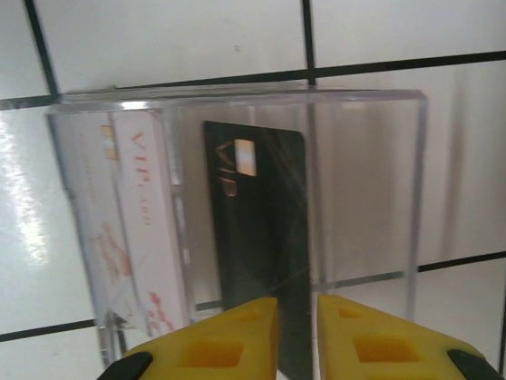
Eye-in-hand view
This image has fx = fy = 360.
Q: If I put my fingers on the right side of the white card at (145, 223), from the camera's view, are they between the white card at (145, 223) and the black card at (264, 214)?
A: yes
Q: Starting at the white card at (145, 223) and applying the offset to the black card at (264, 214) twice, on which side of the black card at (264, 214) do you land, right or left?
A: right
